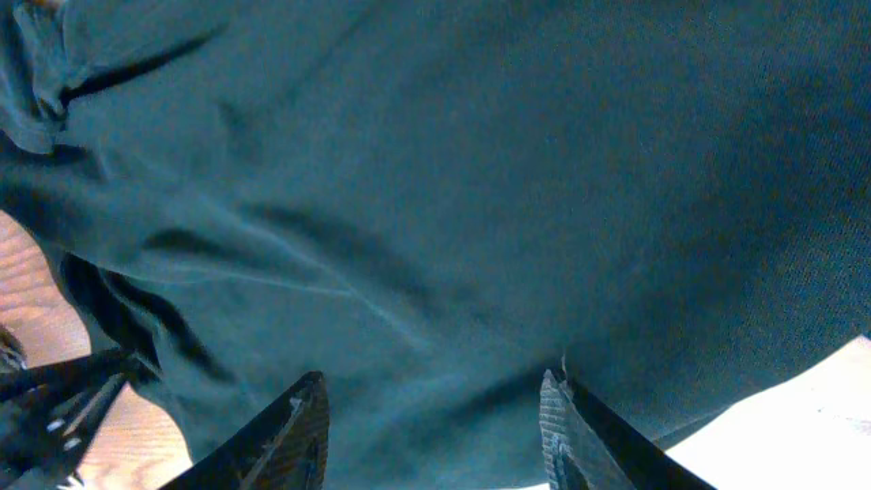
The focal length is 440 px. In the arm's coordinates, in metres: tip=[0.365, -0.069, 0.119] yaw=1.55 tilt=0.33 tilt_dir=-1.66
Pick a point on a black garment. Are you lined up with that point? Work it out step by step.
Black garment: pixel (403, 196)
Going straight down, the gripper lands at: (524, 211)
Offset right in the picture ≈ -0.062 m
Offset up in the picture ≈ 0.001 m
Picture right, in the arm's axes = (cos(yaw), sin(yaw)) = (cos(1.55), sin(1.55)) = (0.021, 1.000)
Picture up, in the arm's axes = (-sin(yaw), cos(yaw)) = (-1.000, 0.021)
Move = offset right × picture right + offset up × picture up = -0.062 × (0.021, 1.000) + 0.001 × (-1.000, 0.021) = (-0.002, -0.062) m
Target = tip + move = (0.365, -0.069) + (-0.002, -0.062) = (0.363, -0.131) m
Length of the move = √((-0.002)² + (-0.062)²) = 0.062 m
Lined up (within 0.02 m)? 0.062 ≥ 0.02, so no
